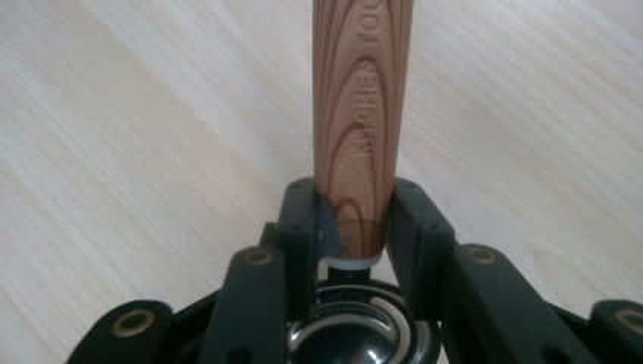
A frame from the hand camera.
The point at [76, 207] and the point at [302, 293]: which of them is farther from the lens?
The point at [76, 207]
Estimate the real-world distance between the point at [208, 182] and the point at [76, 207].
6.6 cm
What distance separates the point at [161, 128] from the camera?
16.5 cm
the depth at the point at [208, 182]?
16.1 cm
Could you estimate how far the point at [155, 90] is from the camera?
16.8 cm
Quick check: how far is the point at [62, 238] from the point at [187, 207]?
6.2 cm
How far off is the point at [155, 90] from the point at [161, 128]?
2.1 cm
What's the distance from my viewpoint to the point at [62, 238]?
15.8 cm
